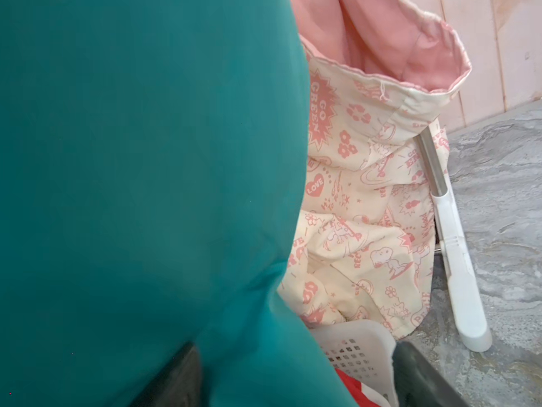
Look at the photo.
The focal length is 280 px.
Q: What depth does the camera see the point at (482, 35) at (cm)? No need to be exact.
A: 43 cm
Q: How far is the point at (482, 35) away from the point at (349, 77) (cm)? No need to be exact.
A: 39 cm
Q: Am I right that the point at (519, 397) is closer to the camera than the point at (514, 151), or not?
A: yep
